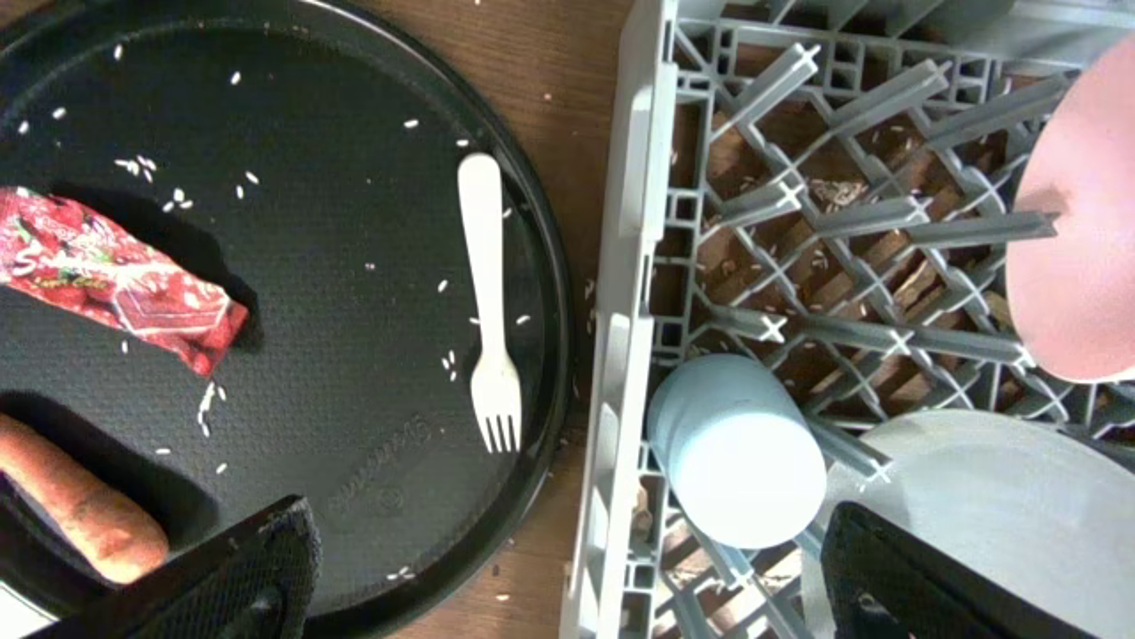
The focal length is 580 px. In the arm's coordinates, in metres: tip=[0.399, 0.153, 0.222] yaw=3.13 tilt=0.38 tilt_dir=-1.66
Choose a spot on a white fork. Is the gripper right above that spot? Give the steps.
White fork: at (488, 304)
Going straight down, the gripper lands at: (551, 364)
Offset right in the picture ≈ -0.034 m
Offset up in the picture ≈ 0.033 m
Picture right, in the arm's axes = (cos(yaw), sin(yaw)) = (cos(3.13), sin(3.13)) = (-1.000, 0.012)
Picture up, in the arm's axes = (-sin(yaw), cos(yaw)) = (-0.012, -1.000)
Move = offset right × picture right + offset up × picture up = -0.034 × (-1.000, 0.012) + 0.033 × (-0.012, -1.000) = (0.034, -0.033) m
Goal = tip + move = (0.399, 0.153) + (0.034, -0.033) = (0.433, 0.120) m
Length of the move = √(0.034² + (-0.033)²) = 0.047 m
Lined up (within 0.02 m)? 0.047 ≥ 0.02, so no
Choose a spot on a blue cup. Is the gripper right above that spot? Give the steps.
Blue cup: at (736, 451)
Going straight down, the gripper lands at: (551, 364)
Offset right in the picture ≈ 0.069 m
Offset up in the picture ≈ -0.021 m
Picture right, in the arm's axes = (cos(yaw), sin(yaw)) = (cos(3.13), sin(3.13)) = (-1.000, 0.012)
Picture up, in the arm's axes = (-sin(yaw), cos(yaw)) = (-0.012, -1.000)
Move = offset right × picture right + offset up × picture up = 0.069 × (-1.000, 0.012) + (-0.021) × (-0.012, -1.000) = (-0.069, 0.022) m
Goal = tip + move = (0.399, 0.153) + (-0.069, 0.022) = (0.330, 0.175) m
Length of the move = √((-0.069)² + 0.022²) = 0.072 m
Lined up (within 0.02 m)? 0.072 ≥ 0.02, so no
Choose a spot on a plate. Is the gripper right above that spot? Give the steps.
Plate: at (994, 531)
Going straight down, the gripper lands at: (551, 364)
Offset right in the picture ≈ 0.192 m
Offset up in the picture ≈ -0.063 m
Picture right, in the arm's axes = (cos(yaw), sin(yaw)) = (cos(3.13), sin(3.13)) = (-1.000, 0.012)
Picture up, in the arm's axes = (-sin(yaw), cos(yaw)) = (-0.012, -1.000)
Move = offset right × picture right + offset up × picture up = 0.192 × (-1.000, 0.012) + (-0.063) × (-0.012, -1.000) = (-0.191, 0.065) m
Goal = tip + move = (0.399, 0.153) + (-0.191, 0.065) = (0.208, 0.218) m
Length of the move = √((-0.191)² + 0.065²) = 0.202 m
Lined up (within 0.02 m)? 0.202 ≥ 0.02, so no
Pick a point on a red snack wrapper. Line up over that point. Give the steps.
Red snack wrapper: at (123, 283)
Going straight down, the gripper lands at: (551, 364)
Offset right in the picture ≈ -0.226 m
Offset up in the picture ≈ 0.042 m
Picture right, in the arm's axes = (cos(yaw), sin(yaw)) = (cos(3.13), sin(3.13)) = (-1.000, 0.012)
Picture up, in the arm's axes = (-sin(yaw), cos(yaw)) = (-0.012, -1.000)
Move = offset right × picture right + offset up × picture up = -0.226 × (-1.000, 0.012) + 0.042 × (-0.012, -1.000) = (0.225, -0.045) m
Goal = tip + move = (0.399, 0.153) + (0.225, -0.045) = (0.624, 0.108) m
Length of the move = √(0.225² + (-0.045)²) = 0.229 m
Lined up before moving (within 0.02 m)? 0.229 ≥ 0.02, so no
